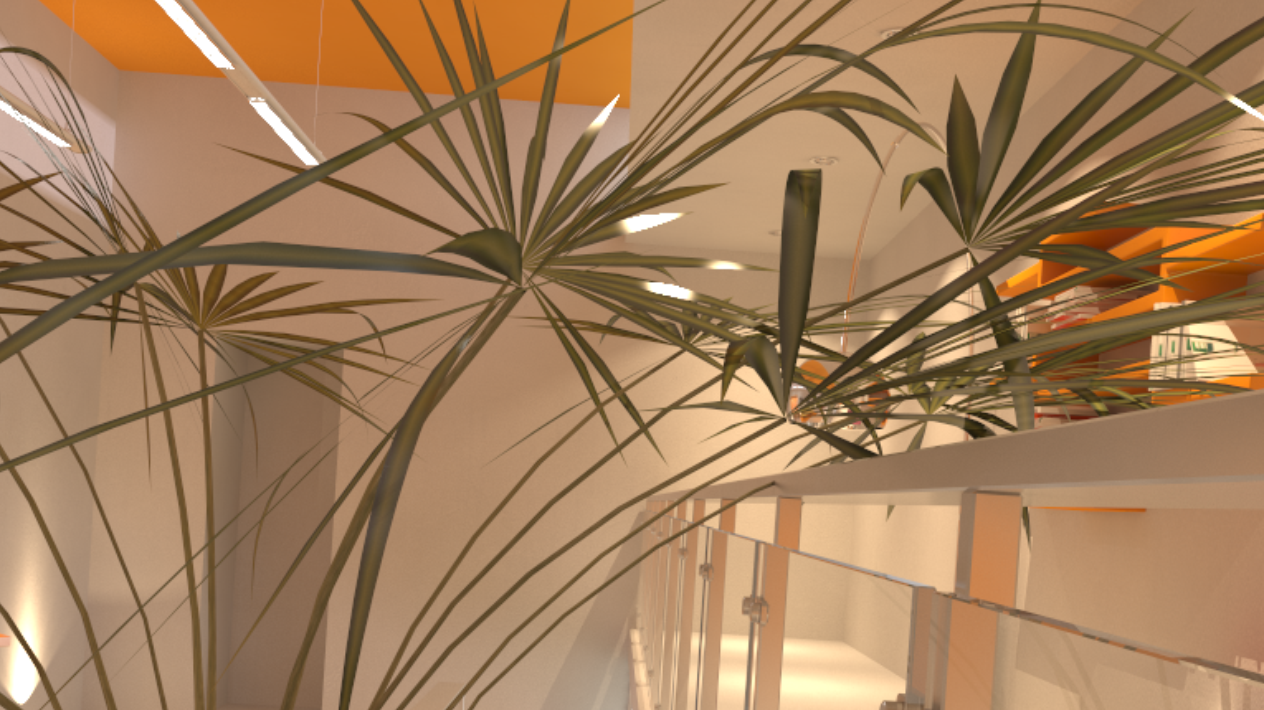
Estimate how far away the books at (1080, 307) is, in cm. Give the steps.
Opposite edges: (1054, 303), (1109, 308)
Physical size ≈ 17.4 cm
Size in pixels = √((1109 − 1054)² + (308 − 303)²) = 55 px
Focal length ≈ 1470 px
Depth = focal length × physical size ÷ size in pixels = 1470 × 17.4 ÷ 55 = 465.1 cm
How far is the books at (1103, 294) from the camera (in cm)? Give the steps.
Opposite edges: (1047, 298), (1146, 292)
Physical size ≈ 31.2 cm
Size in pixels = √((1146 − 1047)² + (298 − 292)²) = 99 px
Depth = focal length × physical size ÷ size in pixels = 1470 × 31.2 ÷ 99 = 463.3 cm
